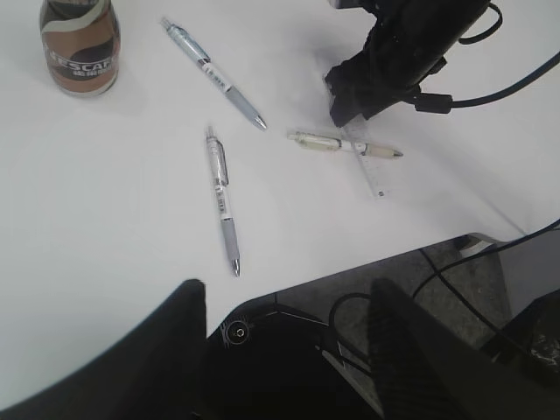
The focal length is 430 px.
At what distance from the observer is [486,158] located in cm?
57.3

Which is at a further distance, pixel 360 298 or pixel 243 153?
pixel 360 298

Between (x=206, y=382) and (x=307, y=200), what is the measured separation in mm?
553

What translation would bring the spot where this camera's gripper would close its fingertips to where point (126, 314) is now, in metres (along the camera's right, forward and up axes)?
(-0.133, 0.246, -0.069)

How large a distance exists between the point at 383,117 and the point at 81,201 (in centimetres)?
34.6

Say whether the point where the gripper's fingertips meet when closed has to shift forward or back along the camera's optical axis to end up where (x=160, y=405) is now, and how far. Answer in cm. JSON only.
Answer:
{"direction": "back", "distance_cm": 4.0}

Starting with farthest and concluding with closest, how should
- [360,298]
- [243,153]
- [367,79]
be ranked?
[360,298], [243,153], [367,79]

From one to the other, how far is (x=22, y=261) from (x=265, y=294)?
0.209 meters

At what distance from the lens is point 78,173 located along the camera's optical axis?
14.77 inches

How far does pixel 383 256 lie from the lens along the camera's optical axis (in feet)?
1.575

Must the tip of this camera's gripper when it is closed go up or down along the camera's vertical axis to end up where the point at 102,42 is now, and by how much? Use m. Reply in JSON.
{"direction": "up", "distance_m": 0.145}

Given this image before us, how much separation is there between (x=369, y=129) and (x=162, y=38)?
249 millimetres

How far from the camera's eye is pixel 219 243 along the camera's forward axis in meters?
0.410

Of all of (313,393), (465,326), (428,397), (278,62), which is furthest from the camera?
(465,326)

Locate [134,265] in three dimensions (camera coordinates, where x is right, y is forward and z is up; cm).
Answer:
(-12.8, 37.7, -6.1)

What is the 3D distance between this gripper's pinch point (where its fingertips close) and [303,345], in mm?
859

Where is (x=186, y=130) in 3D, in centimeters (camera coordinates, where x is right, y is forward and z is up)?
(-9.2, 42.2, 6.4)

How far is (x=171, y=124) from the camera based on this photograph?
417 millimetres

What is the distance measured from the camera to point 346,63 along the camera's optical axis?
1.434 ft

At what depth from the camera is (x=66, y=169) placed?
14.67 inches

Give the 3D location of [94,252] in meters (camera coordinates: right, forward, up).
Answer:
(-0.157, 0.367, -0.048)

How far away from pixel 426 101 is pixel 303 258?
0.628 feet

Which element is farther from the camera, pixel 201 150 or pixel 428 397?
pixel 201 150

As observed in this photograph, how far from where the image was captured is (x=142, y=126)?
0.406 meters

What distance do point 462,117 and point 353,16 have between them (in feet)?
0.641

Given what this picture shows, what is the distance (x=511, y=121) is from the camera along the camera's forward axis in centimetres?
60.8

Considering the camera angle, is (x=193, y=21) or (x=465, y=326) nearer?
(x=193, y=21)
